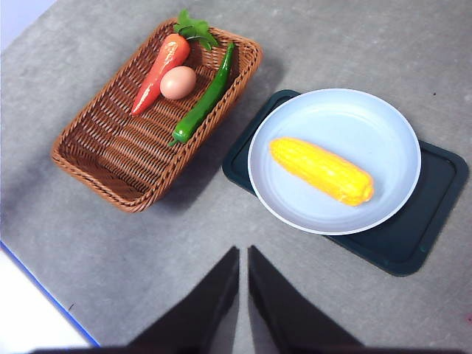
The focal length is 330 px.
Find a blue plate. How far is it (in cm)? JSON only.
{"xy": [351, 123], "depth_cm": 43.6}
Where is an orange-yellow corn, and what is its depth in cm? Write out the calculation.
Pixel: (320, 167)
Edge pixels: (273, 140), (371, 197)
Size in the image = √((371 − 273)² + (197 − 140)²) = 113 px
Physical size ≈ 13.6 cm
Depth = focal length × physical size ÷ size in the image = 330 × 13.6 ÷ 113 = 39.7 cm
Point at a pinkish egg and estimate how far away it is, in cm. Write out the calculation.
Pixel: (179, 80)
Edge pixels: (160, 82), (195, 82)
Size in the image = 195 − 160 = 35 px
Physical size ≈ 5.2 cm
Depth = focal length × physical size ÷ size in the image = 330 × 5.2 ÷ 35 = 49.0 cm
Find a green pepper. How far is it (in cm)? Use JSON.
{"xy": [192, 119], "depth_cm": 45.6}
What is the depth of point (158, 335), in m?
0.068
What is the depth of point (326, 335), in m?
0.068
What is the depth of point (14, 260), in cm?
47.3
